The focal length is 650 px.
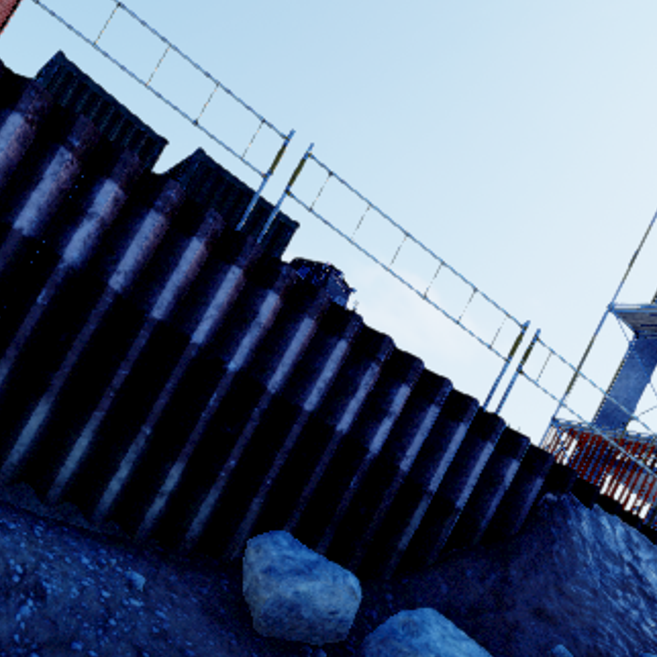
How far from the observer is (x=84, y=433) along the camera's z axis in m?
5.93

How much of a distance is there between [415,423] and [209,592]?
3.27m

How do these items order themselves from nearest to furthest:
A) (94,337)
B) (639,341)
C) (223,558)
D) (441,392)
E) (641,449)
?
(94,337), (223,558), (441,392), (641,449), (639,341)

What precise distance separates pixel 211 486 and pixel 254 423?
809mm

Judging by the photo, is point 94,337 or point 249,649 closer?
point 249,649

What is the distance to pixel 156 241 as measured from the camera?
21.0 feet

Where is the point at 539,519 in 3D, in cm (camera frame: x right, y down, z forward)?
(259, 247, 879)

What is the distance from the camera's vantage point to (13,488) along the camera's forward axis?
18.4 ft

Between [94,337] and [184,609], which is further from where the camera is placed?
[94,337]

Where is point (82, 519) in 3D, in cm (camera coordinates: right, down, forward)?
(-241, 188, 594)

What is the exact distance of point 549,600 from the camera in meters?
7.81

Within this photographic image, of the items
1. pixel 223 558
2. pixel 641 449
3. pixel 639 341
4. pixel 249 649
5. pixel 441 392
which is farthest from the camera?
pixel 639 341

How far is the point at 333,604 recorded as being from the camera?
5.76m

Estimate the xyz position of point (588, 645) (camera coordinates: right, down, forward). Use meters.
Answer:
(2.70, 3.42, 7.35)

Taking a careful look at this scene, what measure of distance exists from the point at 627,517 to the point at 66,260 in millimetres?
8437

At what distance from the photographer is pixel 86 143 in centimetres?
600

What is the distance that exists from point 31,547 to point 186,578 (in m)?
1.67

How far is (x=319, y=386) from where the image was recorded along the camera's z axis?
23.9ft

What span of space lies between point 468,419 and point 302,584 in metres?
3.48

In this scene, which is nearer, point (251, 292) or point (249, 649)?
point (249, 649)

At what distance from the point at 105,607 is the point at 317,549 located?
9.97 feet

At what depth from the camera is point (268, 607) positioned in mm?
5538

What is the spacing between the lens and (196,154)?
1199 cm
